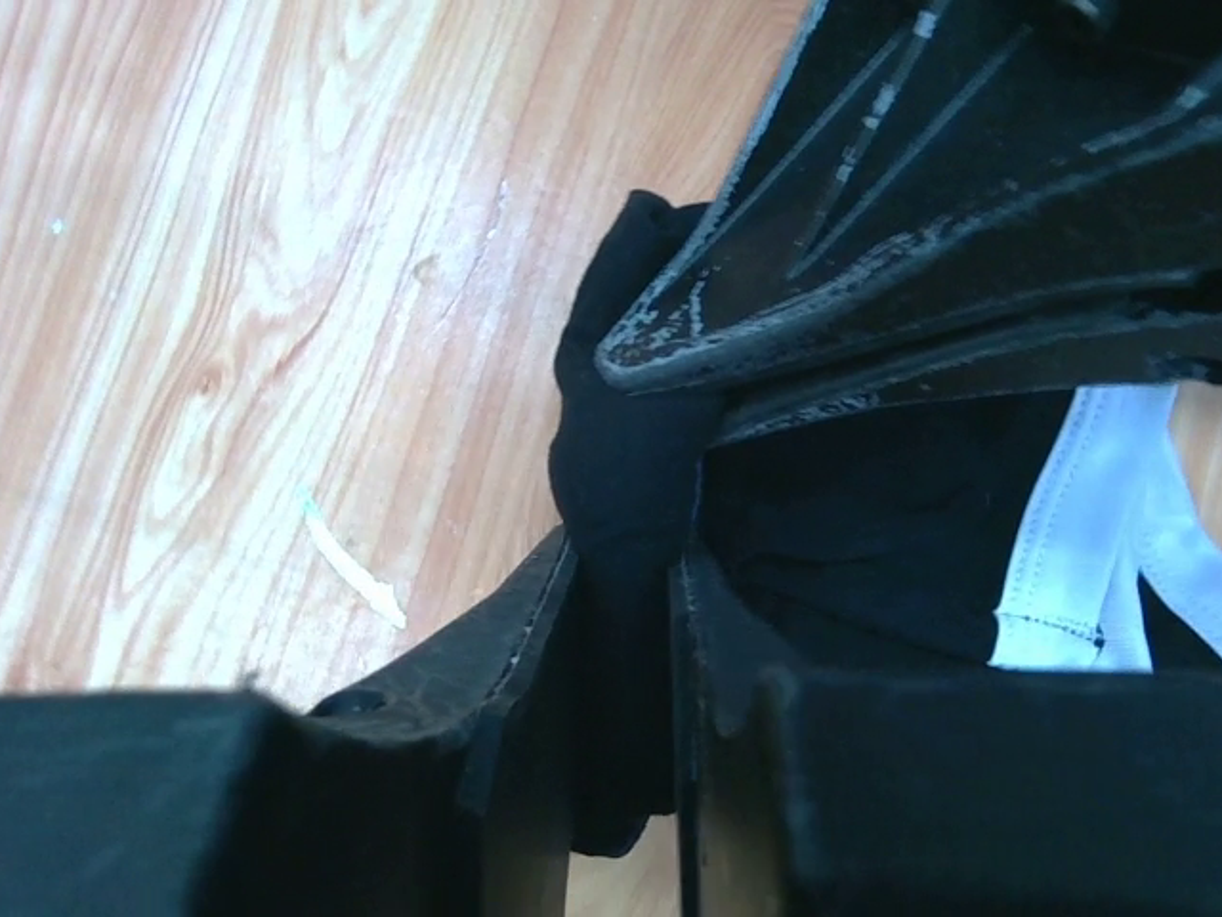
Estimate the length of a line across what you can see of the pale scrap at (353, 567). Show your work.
Physical size ~ 3.2 cm
Endpoints: (300, 506), (405, 627)
Size in the image = sqrt((405 - 300)**2 + (627 - 506)**2) = 160 px
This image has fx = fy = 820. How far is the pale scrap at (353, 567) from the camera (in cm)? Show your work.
Distance = focal length * physical size / size in the image = 820 * 3.2 / 160 = 16.4 cm
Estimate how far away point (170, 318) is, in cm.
16.1
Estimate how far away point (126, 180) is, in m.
0.161
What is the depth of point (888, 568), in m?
0.163
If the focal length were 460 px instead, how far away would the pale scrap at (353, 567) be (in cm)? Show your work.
Distance = focal length * physical size / size in the image = 460 * 3.2 / 160 = 9.2 cm
